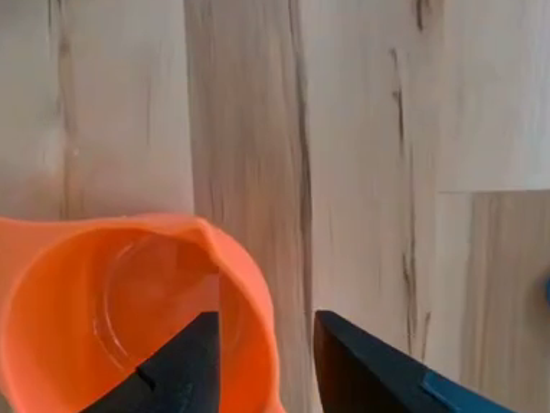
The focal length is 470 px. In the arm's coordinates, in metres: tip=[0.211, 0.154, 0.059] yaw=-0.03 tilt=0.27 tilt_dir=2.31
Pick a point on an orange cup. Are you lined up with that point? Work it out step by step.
Orange cup: pixel (66, 297)
Where the gripper would land: (291, 266)
Gap right in the image ~ -0.079 m
Gap up in the image ~ -0.009 m
Image right, in the arm's axes = (cos(yaw), sin(yaw)) = (cos(-0.03), sin(-0.03)) = (1.000, -0.030)
Image up, in the arm's axes = (-sin(yaw), cos(yaw)) = (0.030, 1.000)
Move = gap right * image right + gap up * image up = -0.079 * (1.000, -0.030) + (-0.009) * (0.030, 1.000) = (-0.079, -0.007) m
Goal = tip + move = (0.211, 0.154) + (-0.079, -0.007) = (0.132, 0.147) m
Distance to move = sqrt((-0.079)**2 + (-0.007)**2) = 0.079 m
Lined up (within 0.02 m)? 0.079 >= 0.02, so no
